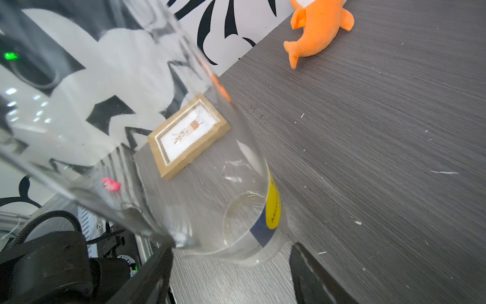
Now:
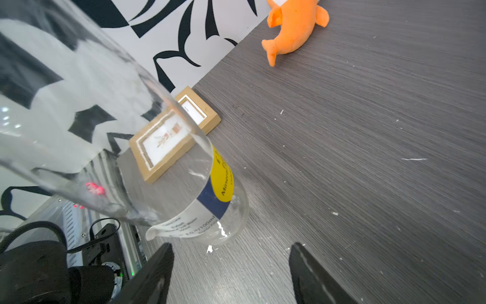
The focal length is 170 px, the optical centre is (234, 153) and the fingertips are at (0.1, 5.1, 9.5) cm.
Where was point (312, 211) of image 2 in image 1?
[334, 219]
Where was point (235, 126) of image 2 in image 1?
[253, 127]
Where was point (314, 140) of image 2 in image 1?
[336, 147]
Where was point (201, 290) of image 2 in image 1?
[217, 290]
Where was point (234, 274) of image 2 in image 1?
[251, 277]
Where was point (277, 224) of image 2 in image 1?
[296, 230]
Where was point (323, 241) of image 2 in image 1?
[345, 249]
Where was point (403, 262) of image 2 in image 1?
[431, 278]
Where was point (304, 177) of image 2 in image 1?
[325, 184]
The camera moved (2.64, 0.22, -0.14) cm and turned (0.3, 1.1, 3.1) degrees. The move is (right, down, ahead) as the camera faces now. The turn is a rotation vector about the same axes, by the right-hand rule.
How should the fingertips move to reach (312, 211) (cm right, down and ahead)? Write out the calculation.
Match in image 1: (334, 219)
Lens distortion: small
Corrected for the turn = (334, 219) rotated by (-0.3, -1.1, -3.1) degrees = (333, 214)
Shift in x = 333 - 312 = 21 px
Pixels from centre = 333 - 234 = 99 px
Depth = (focal length * move right - pixels from centre * move ahead) / shift = (170 * 2.64 - 99 * (-0.14)) / 21 = (448.8 - (-13.86)) / 21 = 462.66 / 21 = 22.0 cm
Right of the camera ~ 10.2 cm
Down from the camera ~ 7.1 cm
Offset = (right, down, depth) - fingertips = (10.2, 7.1, 22.0) - (0.1, 5.1, 9.5) = (10.1, 2.0, 12.5) cm
Between the fingers? no
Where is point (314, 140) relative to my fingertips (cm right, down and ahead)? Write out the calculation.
Match in image 1: (336, 147)
Lens distortion: small
Corrected for the turn = (336, 147) rotated by (-0.3, -1.1, -3.1) degrees = (331, 143)
Shift in x = 331 - 314 = 17 px
Pixels from centre = 331 - 234 = 97 px
Depth = (focal length * move right - pixels from centre * move ahead) / shift = (170 * 2.64 - 97 * (-0.14)) / 17 = (448.8 - (-13.58)) / 17 = 462.38 / 17 = 27.2 cm
Right of the camera ~ 12.8 cm
Down from the camera ~ -1.8 cm
Offset = (right, down, depth) - fingertips = (12.8, -1.8, 27.2) - (0.1, 5.1, 9.5) = (12.7, -6.9, 17.7) cm
Between the fingers? no
